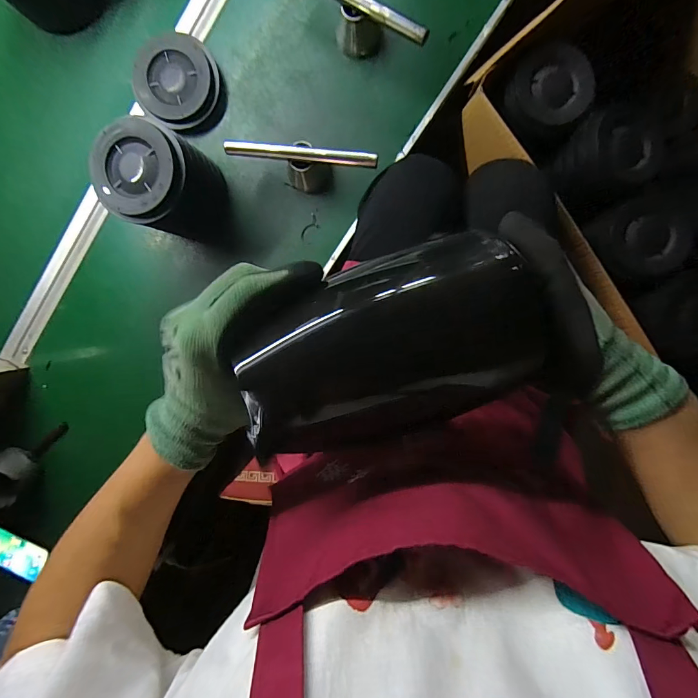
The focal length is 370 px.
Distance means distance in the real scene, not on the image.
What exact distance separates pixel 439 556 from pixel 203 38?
2.294 feet

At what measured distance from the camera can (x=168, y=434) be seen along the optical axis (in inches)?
9.83

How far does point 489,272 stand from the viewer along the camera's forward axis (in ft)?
0.900

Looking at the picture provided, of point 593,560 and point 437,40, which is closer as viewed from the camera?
point 593,560

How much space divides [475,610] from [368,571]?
58mm

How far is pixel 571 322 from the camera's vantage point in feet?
0.805

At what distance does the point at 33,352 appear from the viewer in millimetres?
619

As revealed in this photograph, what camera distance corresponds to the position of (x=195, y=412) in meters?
0.242

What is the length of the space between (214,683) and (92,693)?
0.087m

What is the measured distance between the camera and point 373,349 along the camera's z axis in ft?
0.976

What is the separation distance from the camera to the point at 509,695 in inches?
6.33

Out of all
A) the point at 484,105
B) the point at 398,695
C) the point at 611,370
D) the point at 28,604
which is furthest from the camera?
the point at 484,105

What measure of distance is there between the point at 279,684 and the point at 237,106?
2.108 ft

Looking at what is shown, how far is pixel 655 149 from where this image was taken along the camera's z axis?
518 mm

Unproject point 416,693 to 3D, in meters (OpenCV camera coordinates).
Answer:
(0.029, 0.147, 0.159)

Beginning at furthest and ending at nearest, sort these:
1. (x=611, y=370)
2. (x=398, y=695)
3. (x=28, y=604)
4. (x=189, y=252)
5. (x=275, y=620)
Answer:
1. (x=189, y=252)
2. (x=28, y=604)
3. (x=611, y=370)
4. (x=275, y=620)
5. (x=398, y=695)

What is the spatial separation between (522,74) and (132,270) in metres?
0.642

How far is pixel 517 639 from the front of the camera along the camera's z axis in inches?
7.09

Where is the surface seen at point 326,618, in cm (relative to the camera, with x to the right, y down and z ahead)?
(-1.1, 13.2, 18.3)

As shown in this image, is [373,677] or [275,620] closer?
[373,677]

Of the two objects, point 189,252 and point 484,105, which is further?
point 189,252

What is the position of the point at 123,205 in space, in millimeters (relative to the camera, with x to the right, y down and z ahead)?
(-275, -175, 454)

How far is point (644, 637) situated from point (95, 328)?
75.3 cm
